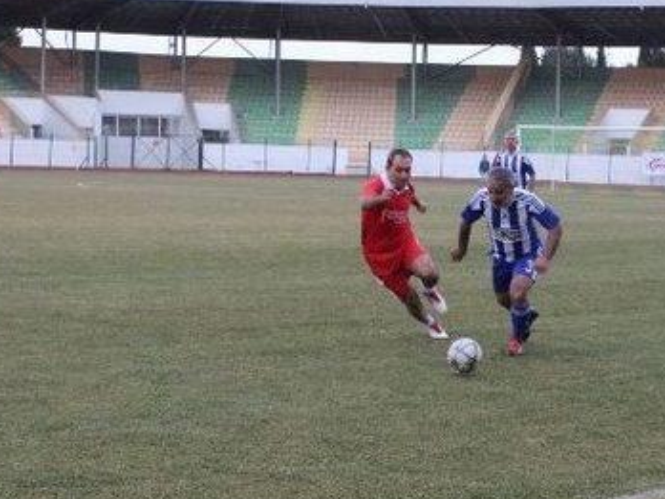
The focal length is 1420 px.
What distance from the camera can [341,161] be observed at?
62.8 metres

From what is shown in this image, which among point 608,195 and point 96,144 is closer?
point 608,195

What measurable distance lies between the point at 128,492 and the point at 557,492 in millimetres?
1970

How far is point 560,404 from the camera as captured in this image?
8.83 metres

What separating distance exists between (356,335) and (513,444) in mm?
4212

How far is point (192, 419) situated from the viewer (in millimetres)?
8093

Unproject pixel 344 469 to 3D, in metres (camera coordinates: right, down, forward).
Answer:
(0.06, 1.08, 6.98)

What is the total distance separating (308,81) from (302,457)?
63078 mm

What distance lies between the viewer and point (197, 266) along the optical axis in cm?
1701

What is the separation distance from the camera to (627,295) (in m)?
15.0

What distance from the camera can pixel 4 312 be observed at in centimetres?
1230

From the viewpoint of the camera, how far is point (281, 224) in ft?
83.5

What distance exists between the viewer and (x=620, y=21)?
62967mm

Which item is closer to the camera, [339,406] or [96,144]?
[339,406]

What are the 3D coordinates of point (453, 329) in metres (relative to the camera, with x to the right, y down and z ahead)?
(1.06, 0.70, 12.41)

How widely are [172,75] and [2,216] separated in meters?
44.5

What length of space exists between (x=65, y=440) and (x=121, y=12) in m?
60.2

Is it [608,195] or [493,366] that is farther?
[608,195]

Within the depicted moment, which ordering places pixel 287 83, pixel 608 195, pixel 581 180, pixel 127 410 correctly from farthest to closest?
1. pixel 287 83
2. pixel 581 180
3. pixel 608 195
4. pixel 127 410

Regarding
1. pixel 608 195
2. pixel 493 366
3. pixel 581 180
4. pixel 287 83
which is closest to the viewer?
pixel 493 366

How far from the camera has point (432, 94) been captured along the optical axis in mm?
67871

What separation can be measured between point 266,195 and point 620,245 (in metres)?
17.6

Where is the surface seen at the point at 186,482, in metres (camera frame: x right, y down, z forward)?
(-0.68, 1.08, 6.67)
